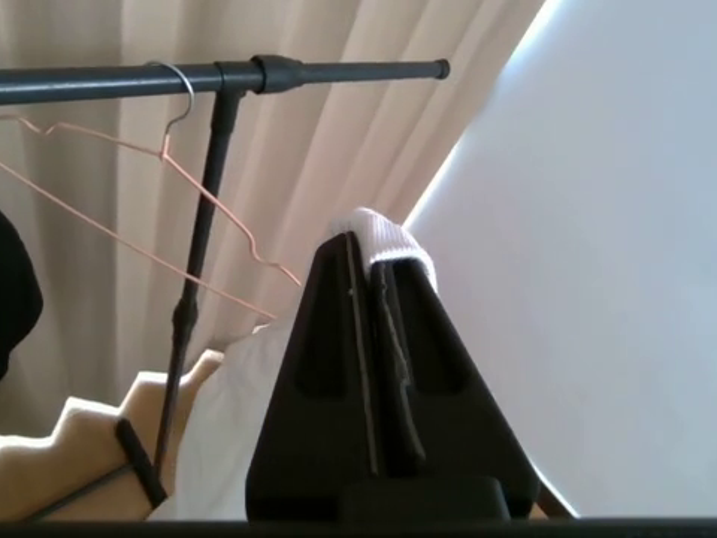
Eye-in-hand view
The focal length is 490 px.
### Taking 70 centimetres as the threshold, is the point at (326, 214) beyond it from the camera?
Yes

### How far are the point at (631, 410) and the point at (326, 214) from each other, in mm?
Roughly 950 millimetres.

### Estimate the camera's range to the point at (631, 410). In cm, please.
It's roughly 132.4 centimetres from the lens.

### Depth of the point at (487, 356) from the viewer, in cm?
I'd say 158.6 centimetres.

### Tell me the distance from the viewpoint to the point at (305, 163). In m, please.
Roughly 1.062 metres.

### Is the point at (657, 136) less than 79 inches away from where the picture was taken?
Yes

